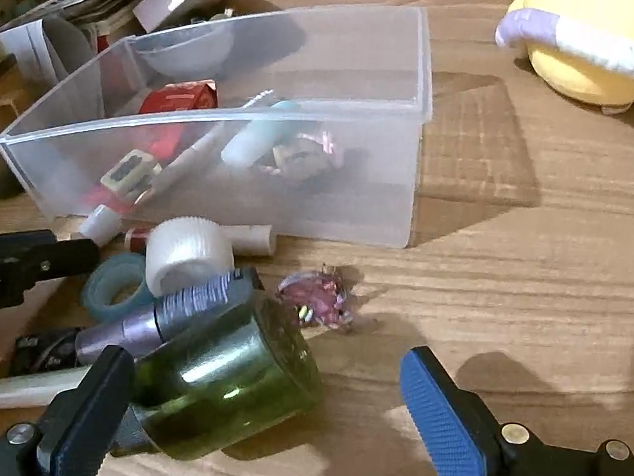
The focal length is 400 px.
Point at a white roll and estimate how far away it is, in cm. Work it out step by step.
Position in the image: (188, 250)
Edge pixels: (145, 264), (226, 237)
Size in pixels = √((226 − 145)² + (264 − 237)²) = 85 px
Physical size ≈ 3.7 cm
Distance from the camera = focal length × physical size ÷ size in pixels = 400 × 3.7 ÷ 85 = 17.4 cm
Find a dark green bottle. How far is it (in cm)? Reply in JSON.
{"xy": [235, 375], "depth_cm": 11.0}
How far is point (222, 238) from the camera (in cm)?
17.1
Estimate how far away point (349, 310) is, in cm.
16.5
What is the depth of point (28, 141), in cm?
20.1
